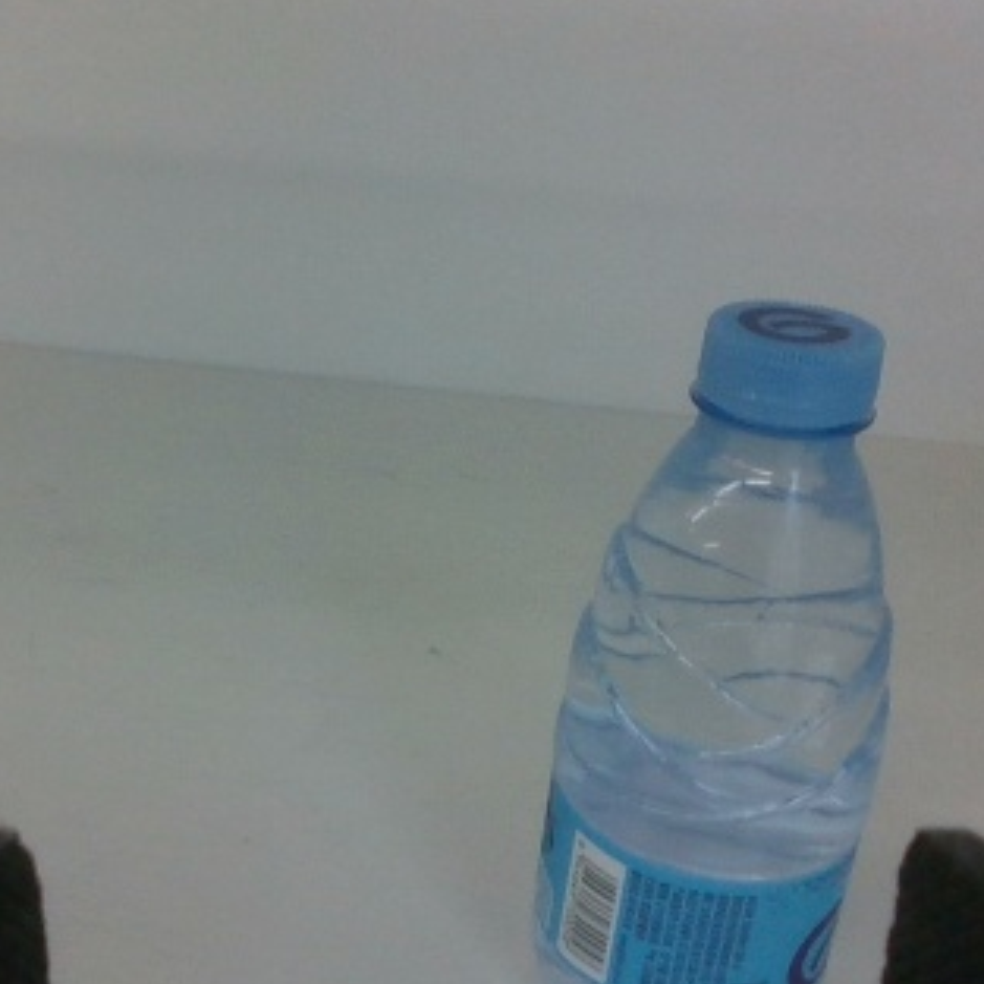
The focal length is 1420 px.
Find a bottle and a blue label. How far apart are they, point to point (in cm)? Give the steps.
Bottle: pixel (724, 705), depth ≈ 26.0 cm
Blue label: pixel (702, 950), depth ≈ 27.8 cm
Offset across the image ≈ 5.0 cm
Depth offset = 27.8 − 26.0 = 1.8 cm
Total distance = √(offset across the image² + depth offset²) = √(5.0² + 1.8²) = 5.3 cm
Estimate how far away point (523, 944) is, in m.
0.34
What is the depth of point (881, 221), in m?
0.60
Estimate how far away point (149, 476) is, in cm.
55.7
